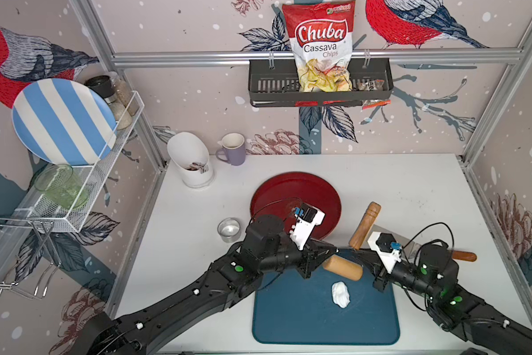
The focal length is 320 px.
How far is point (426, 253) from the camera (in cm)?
63.4
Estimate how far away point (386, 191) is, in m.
1.132
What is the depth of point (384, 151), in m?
1.267
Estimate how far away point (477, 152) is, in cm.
122.6
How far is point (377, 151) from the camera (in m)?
1.261
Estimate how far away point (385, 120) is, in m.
1.188
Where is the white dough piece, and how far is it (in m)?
(340, 295), 0.873 m
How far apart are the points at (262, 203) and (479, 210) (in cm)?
73.8
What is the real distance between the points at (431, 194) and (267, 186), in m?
0.581
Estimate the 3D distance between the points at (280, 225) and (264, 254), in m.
0.064
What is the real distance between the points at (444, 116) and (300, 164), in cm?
55.7
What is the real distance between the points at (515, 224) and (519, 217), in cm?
2.5
